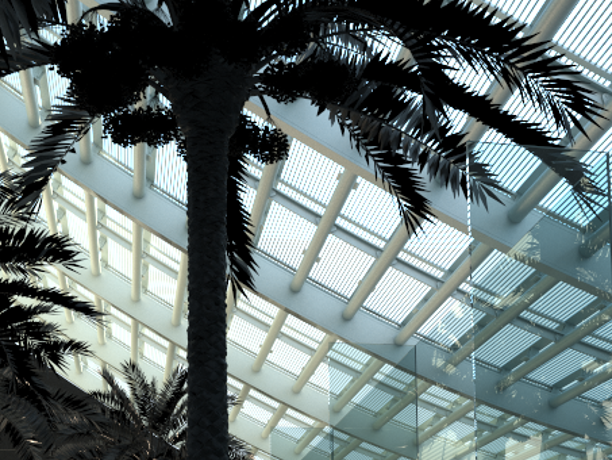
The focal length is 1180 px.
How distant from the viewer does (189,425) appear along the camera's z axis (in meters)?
6.99

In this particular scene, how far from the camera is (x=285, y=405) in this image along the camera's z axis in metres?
25.3

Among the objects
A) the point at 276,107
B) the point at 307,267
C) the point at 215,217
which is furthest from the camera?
the point at 307,267

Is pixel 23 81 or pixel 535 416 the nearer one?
pixel 535 416

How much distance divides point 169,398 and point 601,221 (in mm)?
22101

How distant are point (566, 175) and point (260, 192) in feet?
41.8

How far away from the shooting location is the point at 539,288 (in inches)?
154

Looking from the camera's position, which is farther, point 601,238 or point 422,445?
point 422,445

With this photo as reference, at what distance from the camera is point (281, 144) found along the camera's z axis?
8.14m

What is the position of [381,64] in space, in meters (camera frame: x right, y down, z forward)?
(0.49, -1.02, 7.77)

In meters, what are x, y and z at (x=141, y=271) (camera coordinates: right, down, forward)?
(-3.16, 0.84, 23.46)

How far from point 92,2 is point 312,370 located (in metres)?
10.7

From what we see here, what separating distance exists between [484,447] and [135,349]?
26.2 metres

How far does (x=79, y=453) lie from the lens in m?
23.5

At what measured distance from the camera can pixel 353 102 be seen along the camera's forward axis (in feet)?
27.9

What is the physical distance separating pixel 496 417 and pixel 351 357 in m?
2.97

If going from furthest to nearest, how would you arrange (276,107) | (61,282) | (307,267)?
(61,282)
(307,267)
(276,107)

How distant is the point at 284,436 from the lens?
30.6 feet

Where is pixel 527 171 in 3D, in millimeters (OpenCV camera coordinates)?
(752, -199, 4051)

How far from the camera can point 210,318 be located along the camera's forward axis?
718cm

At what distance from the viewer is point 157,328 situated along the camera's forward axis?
25209mm

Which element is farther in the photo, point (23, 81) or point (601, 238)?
point (23, 81)

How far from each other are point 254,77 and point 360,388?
7.12 feet
